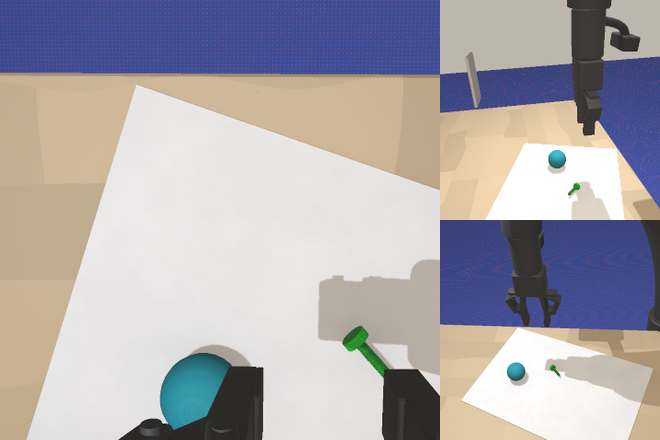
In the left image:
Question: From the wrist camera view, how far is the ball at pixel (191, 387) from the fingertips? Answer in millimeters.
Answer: My estimate: 117mm.

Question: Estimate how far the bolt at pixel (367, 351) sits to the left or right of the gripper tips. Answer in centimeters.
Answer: Probably 3cm to the right.

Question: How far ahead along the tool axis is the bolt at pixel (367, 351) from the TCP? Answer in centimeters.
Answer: The bolt at pixel (367, 351) is 12cm ahead.

